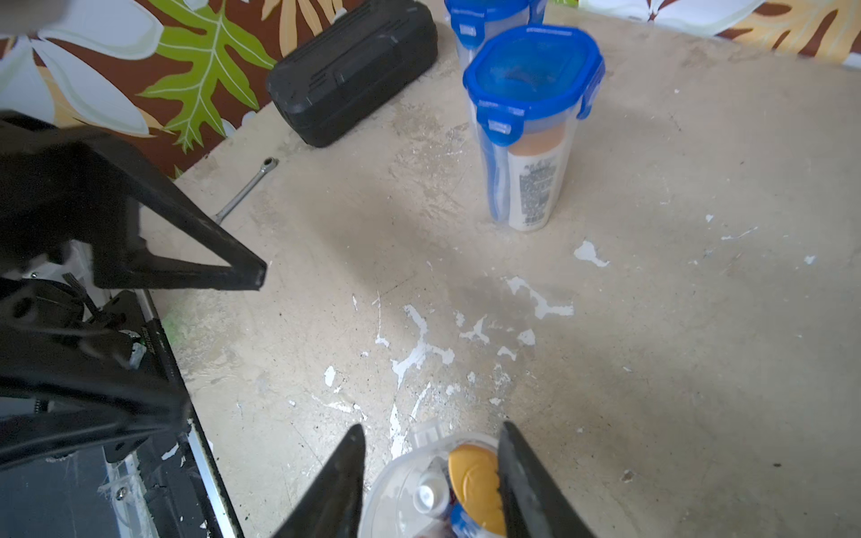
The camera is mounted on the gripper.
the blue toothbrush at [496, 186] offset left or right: 5.9 centimetres to the right
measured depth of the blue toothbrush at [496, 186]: 27.1 centimetres
